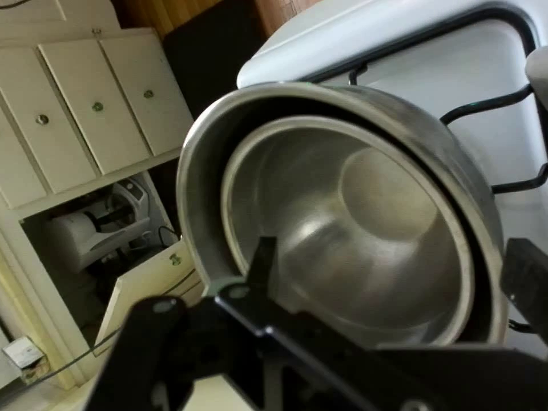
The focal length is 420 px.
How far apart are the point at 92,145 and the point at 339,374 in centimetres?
168.4

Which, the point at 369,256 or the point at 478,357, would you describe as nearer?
the point at 478,357

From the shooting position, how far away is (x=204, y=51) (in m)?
1.699

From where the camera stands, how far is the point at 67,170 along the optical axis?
5.019ft

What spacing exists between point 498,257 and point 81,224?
171.5cm

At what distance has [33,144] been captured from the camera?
1.463m

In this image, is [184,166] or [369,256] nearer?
[184,166]

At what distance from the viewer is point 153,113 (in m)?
1.802

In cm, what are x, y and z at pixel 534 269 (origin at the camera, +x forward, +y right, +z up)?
(13.0, 8.5, -2.1)

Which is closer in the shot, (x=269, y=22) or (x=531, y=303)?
(x=531, y=303)

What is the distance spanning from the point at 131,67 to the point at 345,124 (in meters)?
1.752

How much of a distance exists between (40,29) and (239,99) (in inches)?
64.96

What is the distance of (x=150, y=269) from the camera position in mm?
1231

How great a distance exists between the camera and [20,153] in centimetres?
142.7

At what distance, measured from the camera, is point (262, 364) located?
0.100 meters

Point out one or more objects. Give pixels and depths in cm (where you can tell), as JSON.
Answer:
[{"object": "outer bowl", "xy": [426, 128]}, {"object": "smaller metal bowl", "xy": [306, 229], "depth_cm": 31.1}]

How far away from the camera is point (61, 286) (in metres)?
1.735

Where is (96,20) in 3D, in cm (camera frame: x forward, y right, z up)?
(171.6, -69.2, 72.7)
